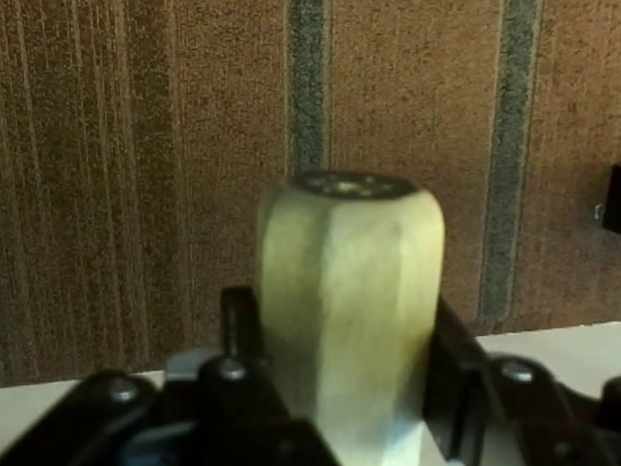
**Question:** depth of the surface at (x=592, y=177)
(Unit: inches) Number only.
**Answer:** 48.9

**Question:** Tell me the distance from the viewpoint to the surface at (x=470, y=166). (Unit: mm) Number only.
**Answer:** 1150

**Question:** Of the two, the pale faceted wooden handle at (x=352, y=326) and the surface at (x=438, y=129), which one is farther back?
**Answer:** surface at (x=438, y=129)

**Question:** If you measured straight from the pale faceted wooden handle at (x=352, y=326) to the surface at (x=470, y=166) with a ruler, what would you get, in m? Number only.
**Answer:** 1.036

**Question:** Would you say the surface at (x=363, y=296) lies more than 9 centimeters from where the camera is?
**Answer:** Yes

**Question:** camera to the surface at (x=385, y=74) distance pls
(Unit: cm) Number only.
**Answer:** 105.4

